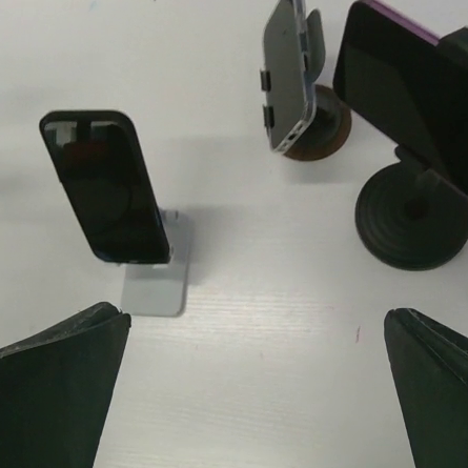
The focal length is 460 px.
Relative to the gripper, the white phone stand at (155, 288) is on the left.
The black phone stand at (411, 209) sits 13 inches from the gripper's fingertips.
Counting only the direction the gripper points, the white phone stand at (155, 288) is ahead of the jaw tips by 8 inches.
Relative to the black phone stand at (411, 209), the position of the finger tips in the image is lower.
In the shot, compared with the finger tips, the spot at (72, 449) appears lower.
